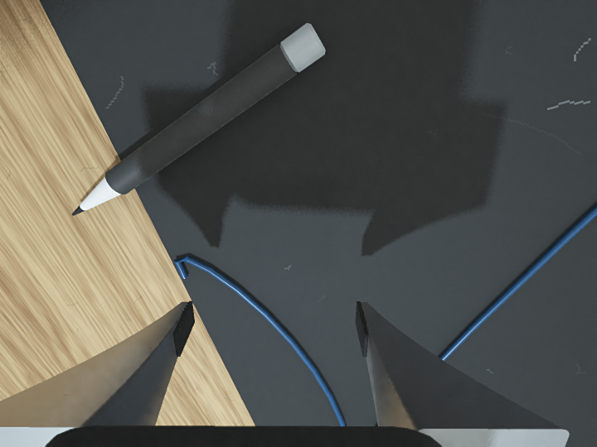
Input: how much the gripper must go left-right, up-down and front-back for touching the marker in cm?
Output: Left 2.3 centimeters, up 7.3 centimeters, forward 1.6 centimeters.
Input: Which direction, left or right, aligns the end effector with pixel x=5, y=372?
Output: Left.
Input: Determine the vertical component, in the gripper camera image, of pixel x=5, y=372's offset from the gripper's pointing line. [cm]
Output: Down 7.4 centimeters.
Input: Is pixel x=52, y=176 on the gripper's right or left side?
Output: Left.
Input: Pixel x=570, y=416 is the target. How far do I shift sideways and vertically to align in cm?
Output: Right 15.6 centimeters, down 8.5 centimeters.
